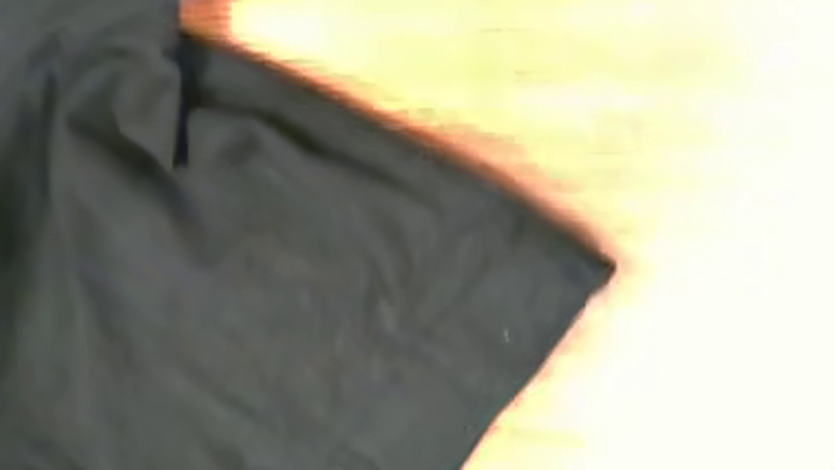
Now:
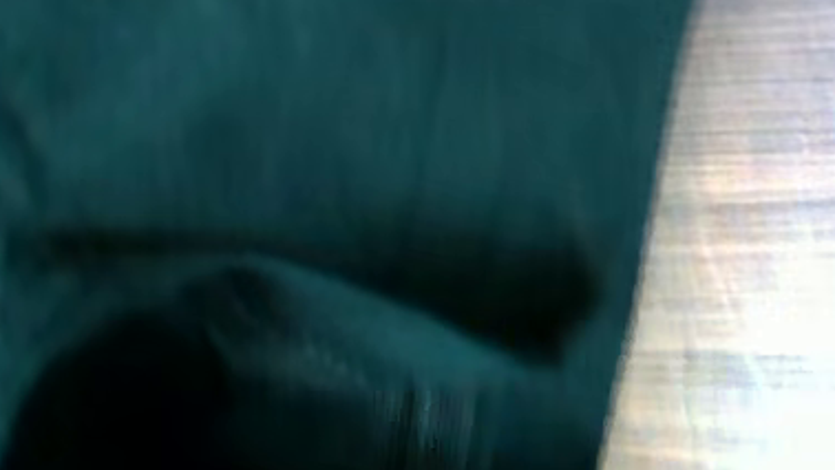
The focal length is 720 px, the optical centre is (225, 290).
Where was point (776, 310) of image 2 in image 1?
out of view
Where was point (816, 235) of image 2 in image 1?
[609, 445]
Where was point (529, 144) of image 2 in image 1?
[486, 393]
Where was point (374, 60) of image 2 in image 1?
[415, 346]
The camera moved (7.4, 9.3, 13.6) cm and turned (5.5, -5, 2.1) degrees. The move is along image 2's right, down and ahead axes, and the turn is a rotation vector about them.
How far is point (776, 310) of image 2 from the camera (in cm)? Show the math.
Same point in image 1: out of view, so can't triangulate
Estimated depth ≈ 13.5 cm
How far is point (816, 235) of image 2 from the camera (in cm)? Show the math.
Same point in image 1: (609, 445)
Lens distortion: too large to triangulate
Estimated depth ≈ 13.0 cm
